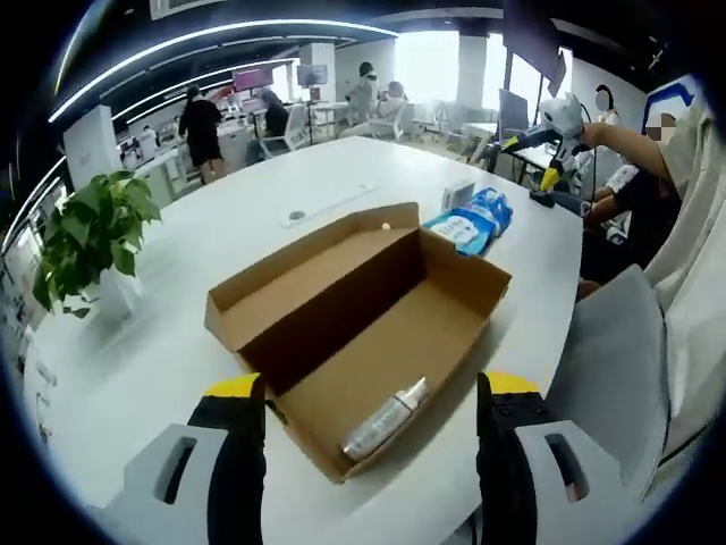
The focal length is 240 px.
How far apart are the surface at <480, 86> and the surface at <490, 112> in real space, point to point? (Unit: centimetres) Round it. About 60 cm apart.
Which sits further from the lens, the surface at <362, 183> or the surface at <306, 436>? The surface at <362, 183> is the farther one.
The surface at <522, 232> or the surface at <490, 112>, farther from camera? Farther: the surface at <490, 112>
At what distance from the camera does the surface at <480, 86> appear? (Unit: centimetres) Round it. That's 330 cm.
The surface at <453, 112> is how far from the camera? (Unit: centimetres) Round it. Its depth is about 252 cm.
Depth estimate for the surface at <345, 312>, please. (Unit: centimetres) Round it. Around 30 cm.
how far the surface at <345, 312> from the surface at <453, 112>
(Unit: centimetres) Round it. I'd say 327 cm.
